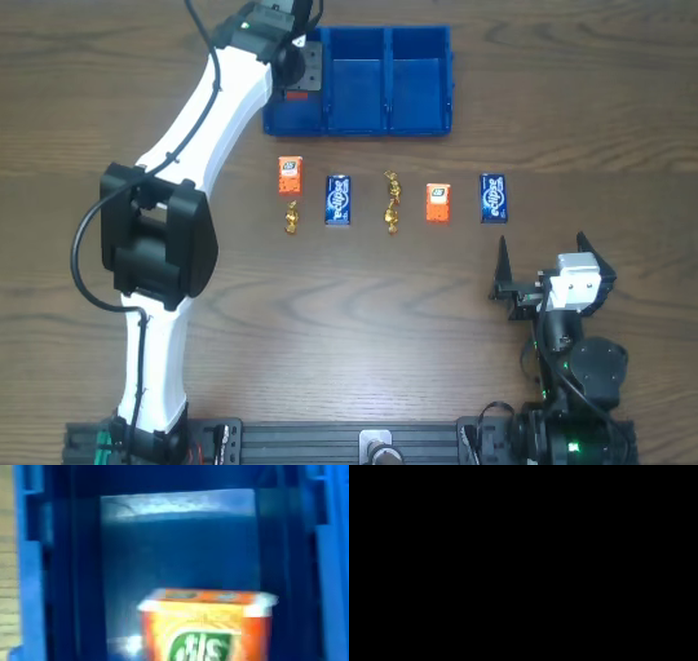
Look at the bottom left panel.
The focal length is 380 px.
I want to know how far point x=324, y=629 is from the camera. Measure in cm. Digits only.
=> 11.3
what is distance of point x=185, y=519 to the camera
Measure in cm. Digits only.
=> 19.7
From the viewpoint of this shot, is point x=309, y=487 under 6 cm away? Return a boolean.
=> False
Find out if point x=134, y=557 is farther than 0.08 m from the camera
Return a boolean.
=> True
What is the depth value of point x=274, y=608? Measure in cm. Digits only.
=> 17.1
